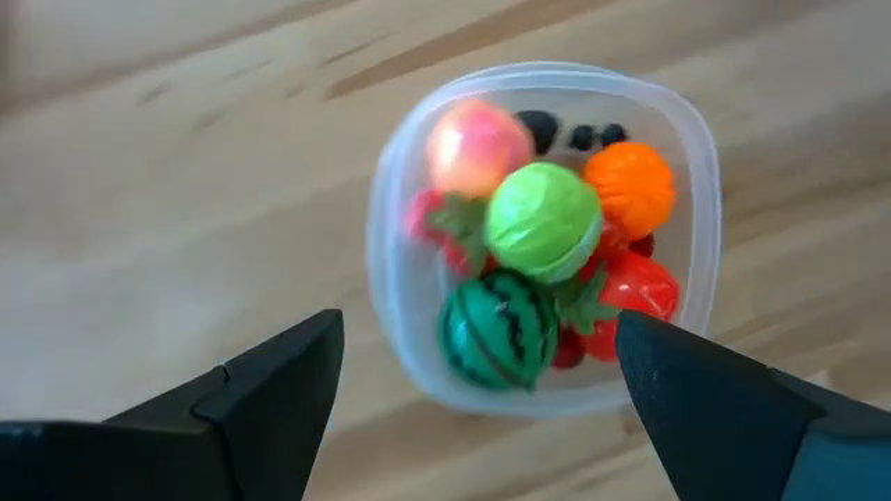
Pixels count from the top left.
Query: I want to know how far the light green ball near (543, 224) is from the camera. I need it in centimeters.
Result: Around 18.6 cm
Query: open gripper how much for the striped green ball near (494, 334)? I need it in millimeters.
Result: Around 57 mm
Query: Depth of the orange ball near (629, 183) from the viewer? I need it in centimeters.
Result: Around 21.7 cm
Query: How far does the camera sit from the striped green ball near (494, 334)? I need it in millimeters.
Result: Around 205 mm
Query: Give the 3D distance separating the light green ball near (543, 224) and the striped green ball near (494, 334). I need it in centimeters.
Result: Around 5.5 cm
